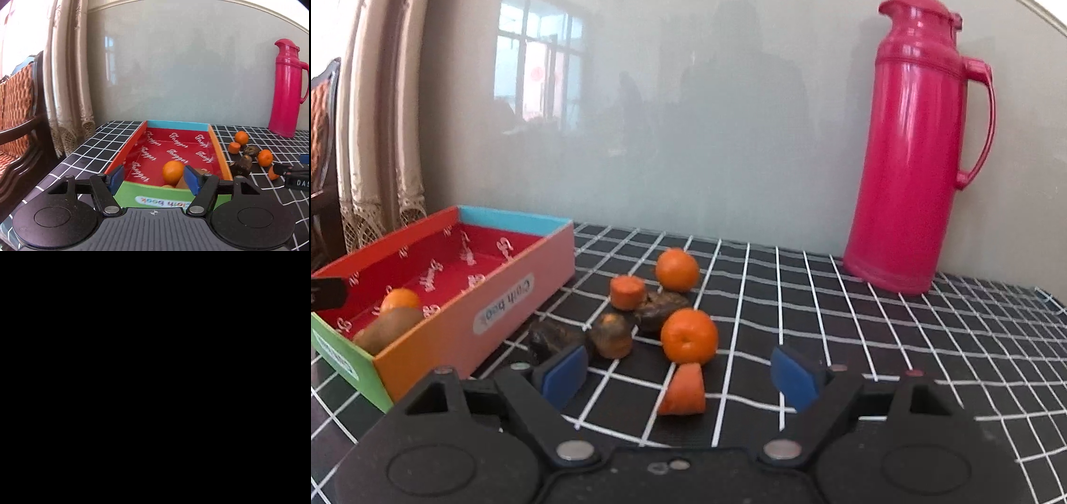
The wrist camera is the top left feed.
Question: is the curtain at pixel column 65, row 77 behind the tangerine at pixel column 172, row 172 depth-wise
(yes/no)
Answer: Yes

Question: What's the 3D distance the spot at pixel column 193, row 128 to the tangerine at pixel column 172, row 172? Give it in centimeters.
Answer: ~17 cm

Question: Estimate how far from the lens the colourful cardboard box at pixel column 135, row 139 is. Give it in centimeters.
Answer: 30 cm from the camera.

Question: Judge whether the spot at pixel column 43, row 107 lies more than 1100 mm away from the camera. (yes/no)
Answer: No

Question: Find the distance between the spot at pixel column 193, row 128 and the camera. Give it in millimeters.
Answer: Its depth is about 359 mm.

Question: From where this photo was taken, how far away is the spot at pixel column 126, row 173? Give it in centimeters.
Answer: The spot at pixel column 126, row 173 sits about 25 cm away.

